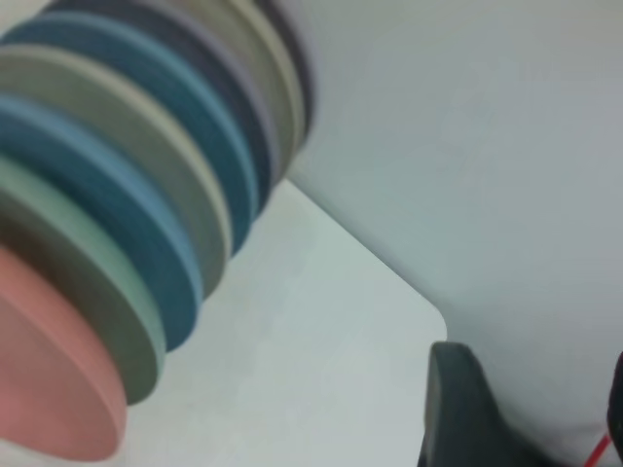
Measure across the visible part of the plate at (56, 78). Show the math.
Physical size ≈ 15.5 cm
Edges: (27, 45), (230, 247)
Size in the image = sqrt((230 - 27)^2 + (247 - 45)^2) = 286 px
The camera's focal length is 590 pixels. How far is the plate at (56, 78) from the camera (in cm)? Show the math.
Distance from the camera = focal length * physical size / size in the image = 590 * 15.5 / 286 = 32.0 cm
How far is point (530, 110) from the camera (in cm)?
45.2
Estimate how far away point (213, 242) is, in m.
0.35
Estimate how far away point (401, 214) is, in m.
0.60
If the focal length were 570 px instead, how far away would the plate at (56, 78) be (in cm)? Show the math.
Distance from the camera = focal length * physical size / size in the image = 570 * 15.5 / 286 = 30.9 cm
